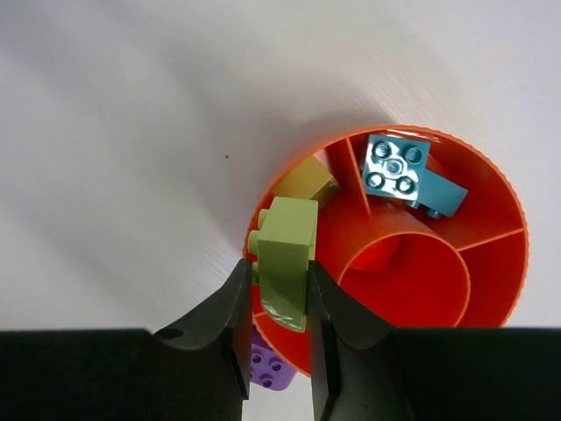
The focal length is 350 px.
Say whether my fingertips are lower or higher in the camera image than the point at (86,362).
higher
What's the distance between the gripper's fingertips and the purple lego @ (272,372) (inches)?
5.7
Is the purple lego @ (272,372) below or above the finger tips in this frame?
below
